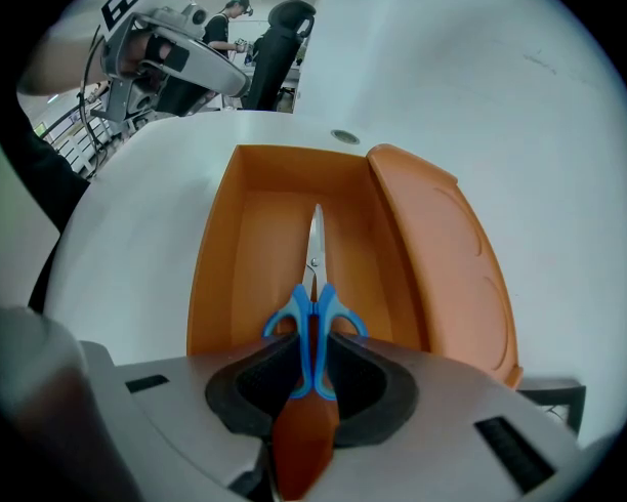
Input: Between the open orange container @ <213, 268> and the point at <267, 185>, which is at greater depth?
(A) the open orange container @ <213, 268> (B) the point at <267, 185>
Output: B
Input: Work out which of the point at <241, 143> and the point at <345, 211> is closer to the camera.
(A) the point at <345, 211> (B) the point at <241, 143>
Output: A
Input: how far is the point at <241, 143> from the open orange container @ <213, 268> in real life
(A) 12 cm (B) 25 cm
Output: B
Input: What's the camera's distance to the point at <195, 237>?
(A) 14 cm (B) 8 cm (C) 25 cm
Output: A
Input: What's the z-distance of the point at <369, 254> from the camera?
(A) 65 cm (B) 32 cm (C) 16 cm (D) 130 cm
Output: C
